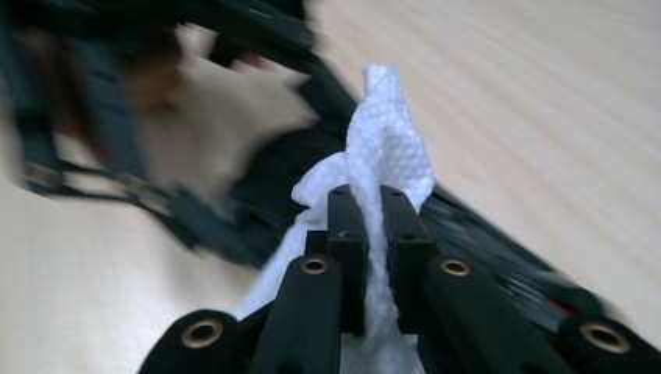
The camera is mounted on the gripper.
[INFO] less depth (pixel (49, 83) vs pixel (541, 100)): Pixel (49, 83)
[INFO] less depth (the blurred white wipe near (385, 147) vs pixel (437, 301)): Pixel (437, 301)
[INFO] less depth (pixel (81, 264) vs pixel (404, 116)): Pixel (404, 116)
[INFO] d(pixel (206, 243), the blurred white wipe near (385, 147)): 0.07 metres
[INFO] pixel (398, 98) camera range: 0.11 metres
